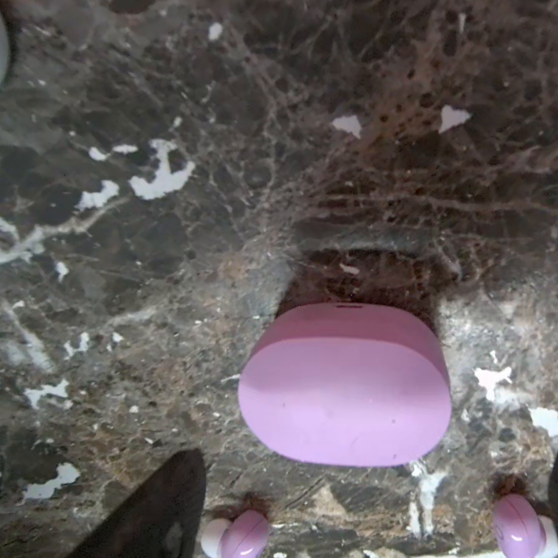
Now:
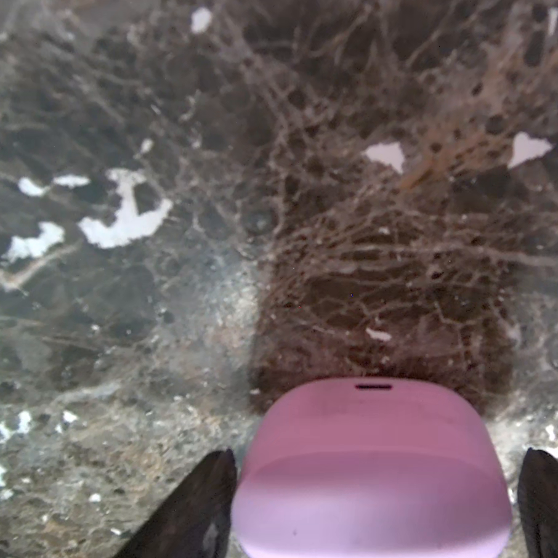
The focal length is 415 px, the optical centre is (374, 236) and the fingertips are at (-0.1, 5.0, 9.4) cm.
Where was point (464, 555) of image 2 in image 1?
[414, 430]
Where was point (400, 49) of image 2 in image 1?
[353, 46]
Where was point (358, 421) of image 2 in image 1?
[332, 323]
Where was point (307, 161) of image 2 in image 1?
[290, 131]
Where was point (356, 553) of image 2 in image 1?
[330, 425]
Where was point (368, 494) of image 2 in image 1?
[338, 376]
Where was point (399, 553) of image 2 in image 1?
[363, 427]
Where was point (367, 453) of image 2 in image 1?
[332, 343]
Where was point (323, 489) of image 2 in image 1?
[304, 369]
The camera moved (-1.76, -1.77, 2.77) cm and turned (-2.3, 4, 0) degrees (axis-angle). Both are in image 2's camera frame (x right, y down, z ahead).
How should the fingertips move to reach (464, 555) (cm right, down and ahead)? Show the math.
In image 1: (414, 430)
Lens distortion: small
With the camera's turn undone = (414, 430) rotated by (2.3, -4, 0) degrees = (384, 409)
Parallax in y = 409 − 555 = -146 px
Pixels from centre = 409 − 236 = 173 px
Depth = (focal length × move down − pixels from centre × move ahead) ÷ parallax = (415 × (-1.77) − 173 × 2.77) ÷ (-146) = (-734.55 − 479.21) ÷ (-146) = -1213.76 ÷ (-146) = 8.3 cm
Right of the camera ≈ 1.8 cm
Down from the camera ≈ 6.0 cm
From the fingertips = (right, down, depth) − fingertips = (1.8, 6.0, 8.3) − (-0.1, 5.0, 9.4) = (1.9, 1.0, -1.1) cm
Between the fingers? yes
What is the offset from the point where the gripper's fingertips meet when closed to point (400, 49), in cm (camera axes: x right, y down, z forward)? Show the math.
In image 1: (353, 46)
Lens distortion: small
With the camera's turn undone = (353, 46) rotated by (2.3, -4, 0) degrees = (323, 24)
Parallax in x = 323 − 400 = -77 px
Pixels from centre = 323 − 374 = -51 px
Depth = (focal length × move right − pixels from centre × move ahead) ÷ parallax = (415 × (-1.76) − (-51) × 2.77) ÷ (-77) = (-730.4 − (-141.27)) ÷ (-77) = -589.13 ÷ (-77) = 7.7 cm
Right of the camera ≈ 0.5 cm
Down from the camera ≈ -3.2 cm
From the fingertips = (right, down, depth) − fingertips = (0.5, -3.2, 7.7) − (-0.1, 5.0, 9.4) = (0.6, -8.2, -1.7) cm
Between the fingers? no
